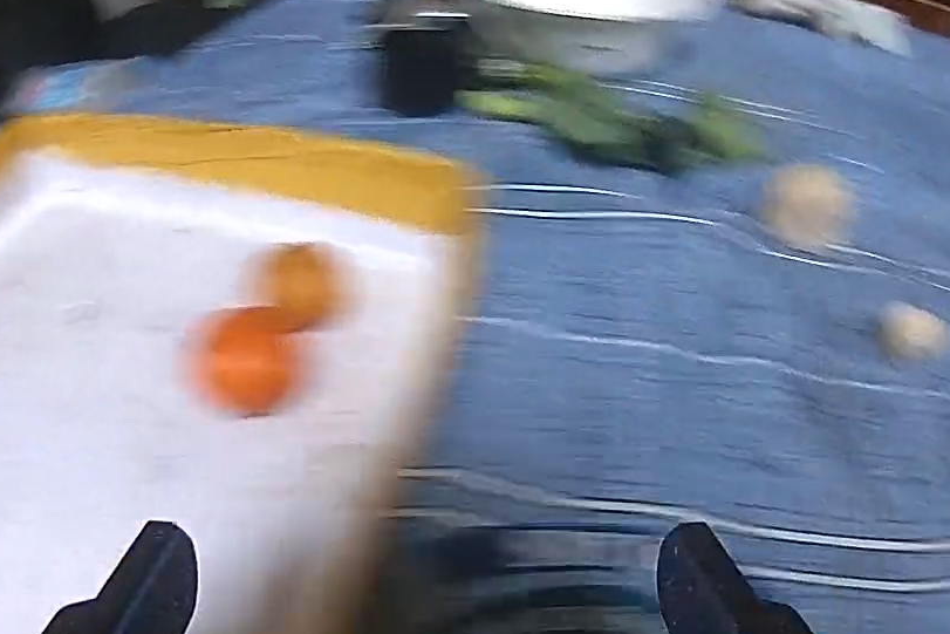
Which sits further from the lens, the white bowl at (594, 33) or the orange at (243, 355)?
Probably the white bowl.
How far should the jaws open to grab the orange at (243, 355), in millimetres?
About 30 millimetres.
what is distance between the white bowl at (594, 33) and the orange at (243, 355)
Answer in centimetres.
Roughly 24.7 centimetres in a straight line.
